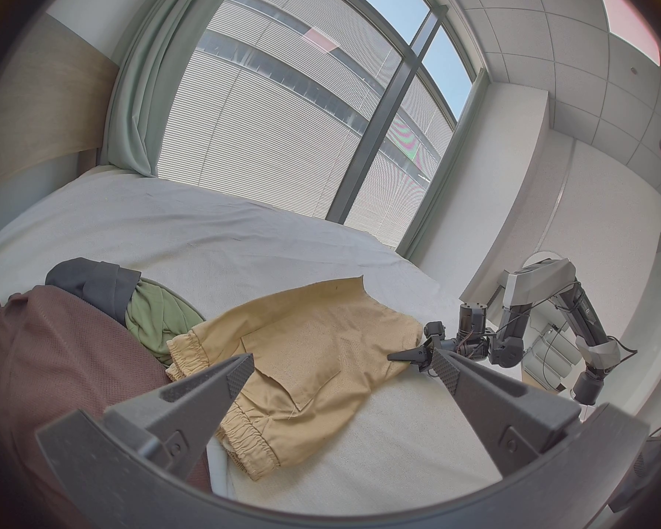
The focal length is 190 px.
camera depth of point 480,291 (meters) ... 2.00
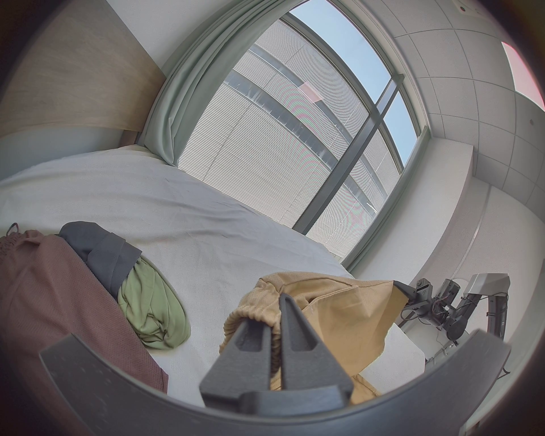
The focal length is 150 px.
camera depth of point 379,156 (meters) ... 1.49
